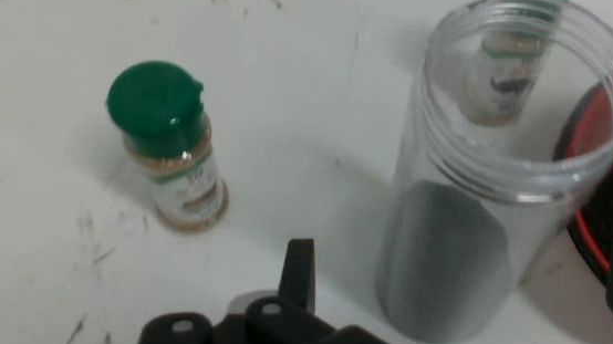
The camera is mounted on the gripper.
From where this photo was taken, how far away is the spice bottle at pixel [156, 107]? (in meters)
roughly 0.271 m

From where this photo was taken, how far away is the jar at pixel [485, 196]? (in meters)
roughly 0.191 m

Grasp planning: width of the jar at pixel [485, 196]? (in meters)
roughly 0.057 m

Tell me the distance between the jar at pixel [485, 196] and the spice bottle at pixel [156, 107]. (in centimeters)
roughly 14.6 cm

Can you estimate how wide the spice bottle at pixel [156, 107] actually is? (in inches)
roughly 1.4 in

